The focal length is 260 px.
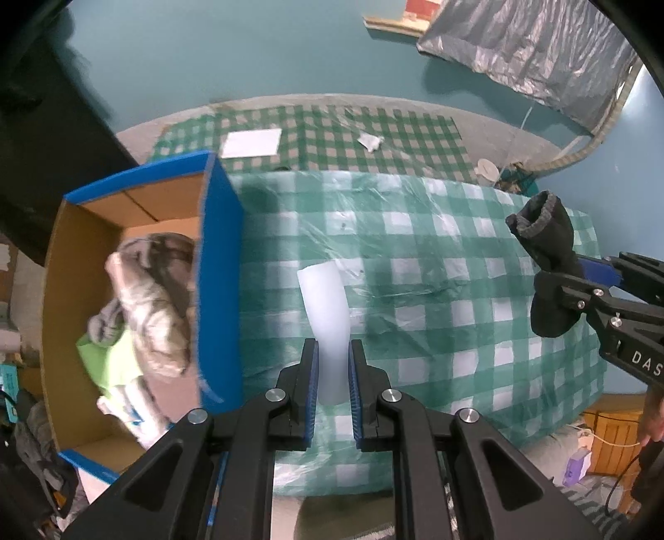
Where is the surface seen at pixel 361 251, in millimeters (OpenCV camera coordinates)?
(35, -32, 285)

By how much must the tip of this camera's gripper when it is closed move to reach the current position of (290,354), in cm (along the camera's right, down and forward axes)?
(-4.1, 4.2, 12.4)

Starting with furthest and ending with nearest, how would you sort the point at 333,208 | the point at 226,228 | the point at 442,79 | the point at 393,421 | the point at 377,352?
1. the point at 442,79
2. the point at 333,208
3. the point at 377,352
4. the point at 226,228
5. the point at 393,421

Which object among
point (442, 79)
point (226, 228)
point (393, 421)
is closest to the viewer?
point (393, 421)

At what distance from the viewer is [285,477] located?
219 mm

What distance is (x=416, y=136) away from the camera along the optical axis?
0.754m

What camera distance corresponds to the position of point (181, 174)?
0.648 feet

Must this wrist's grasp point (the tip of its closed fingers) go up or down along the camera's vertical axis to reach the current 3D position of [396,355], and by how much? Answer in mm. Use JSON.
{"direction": "down", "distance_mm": 46}

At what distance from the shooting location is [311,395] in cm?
8.5

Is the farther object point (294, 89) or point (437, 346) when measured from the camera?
point (294, 89)

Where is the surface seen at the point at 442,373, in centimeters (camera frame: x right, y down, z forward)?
(12.8, 10.7, 25.6)

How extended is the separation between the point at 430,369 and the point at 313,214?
22.2 centimetres

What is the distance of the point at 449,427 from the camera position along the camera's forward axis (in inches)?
2.64

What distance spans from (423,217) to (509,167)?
1.221 m

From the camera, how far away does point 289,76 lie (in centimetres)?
63.2

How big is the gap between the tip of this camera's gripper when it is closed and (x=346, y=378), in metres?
0.019

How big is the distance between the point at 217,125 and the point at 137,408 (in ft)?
2.953

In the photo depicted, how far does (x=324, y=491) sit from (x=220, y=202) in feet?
1.055

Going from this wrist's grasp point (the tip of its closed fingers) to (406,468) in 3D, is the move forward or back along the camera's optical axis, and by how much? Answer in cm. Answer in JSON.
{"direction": "back", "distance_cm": 8.2}

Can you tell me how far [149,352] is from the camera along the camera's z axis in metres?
0.169

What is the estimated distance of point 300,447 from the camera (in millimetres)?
68

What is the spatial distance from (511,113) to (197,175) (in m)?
1.149

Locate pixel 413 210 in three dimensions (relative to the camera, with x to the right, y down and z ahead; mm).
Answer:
(105, -87, 301)

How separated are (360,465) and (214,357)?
19.9cm

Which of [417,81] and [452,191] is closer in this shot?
[452,191]

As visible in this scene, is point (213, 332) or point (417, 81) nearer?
point (213, 332)

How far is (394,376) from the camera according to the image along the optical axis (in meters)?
0.254
